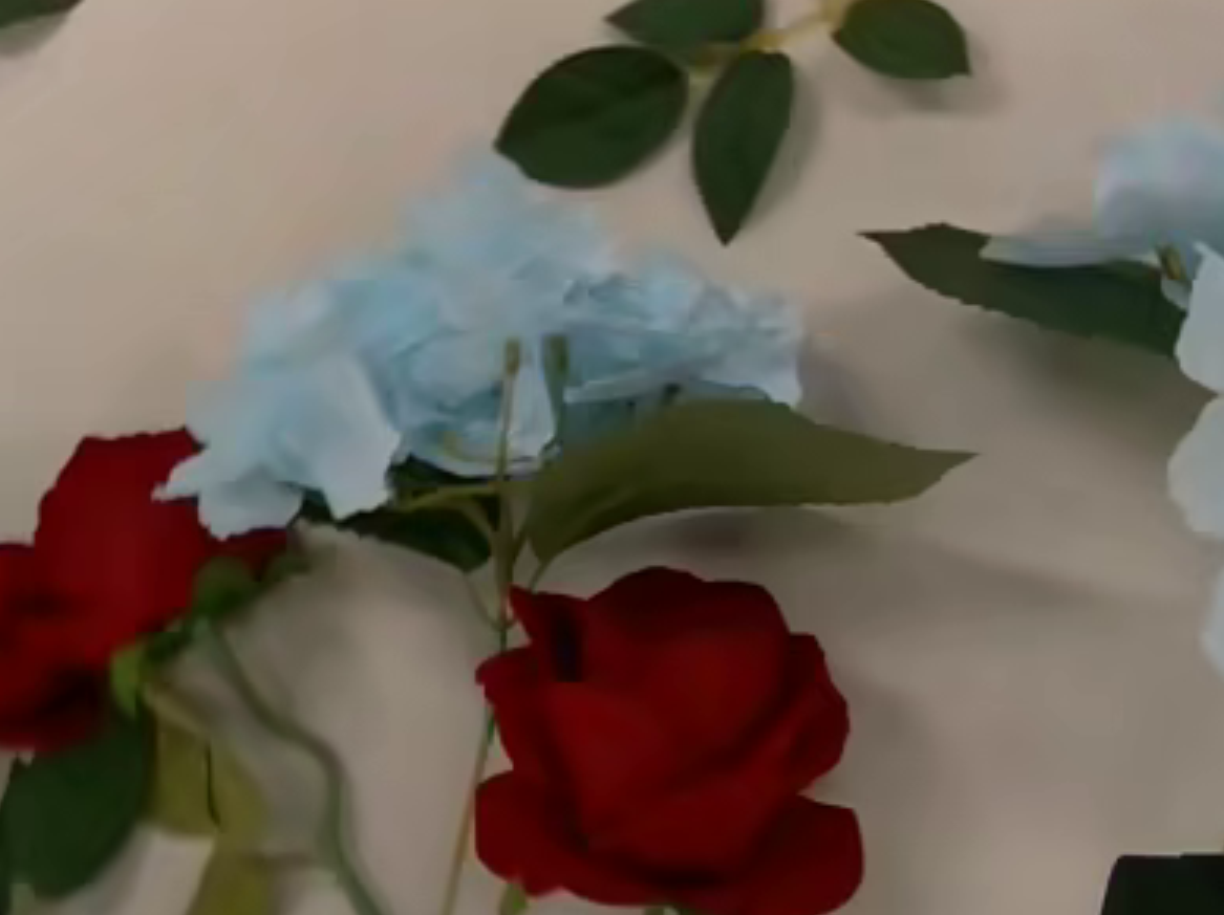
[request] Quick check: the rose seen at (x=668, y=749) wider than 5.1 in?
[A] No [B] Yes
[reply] A
